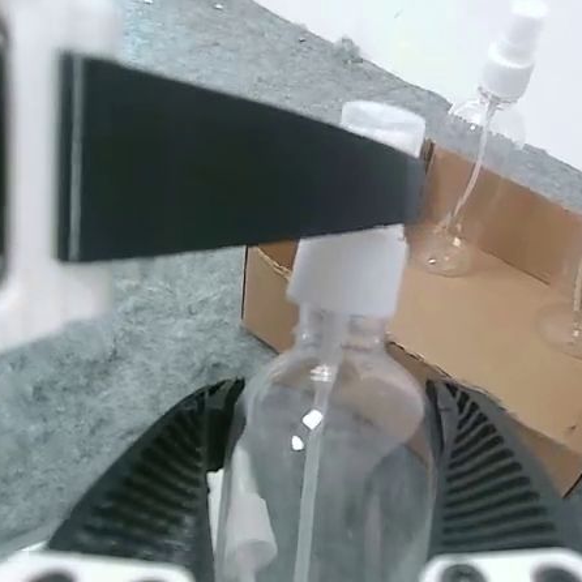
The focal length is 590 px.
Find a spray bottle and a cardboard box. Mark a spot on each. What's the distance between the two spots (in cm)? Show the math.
Spray bottle: at (482, 128), depth ≈ 29.4 cm
Cardboard box: at (462, 328), depth ≈ 32.1 cm
Offset in the image plane ≈ 10.3 cm
Depth offset = 32.1 − 29.4 = 2.7 cm
Total distance = √(offset in the image plane² + depth offset²) = √(10.3² + 2.7²) = 10.6 cm
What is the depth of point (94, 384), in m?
0.249
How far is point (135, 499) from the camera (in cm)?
9.4
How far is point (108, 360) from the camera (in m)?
0.259
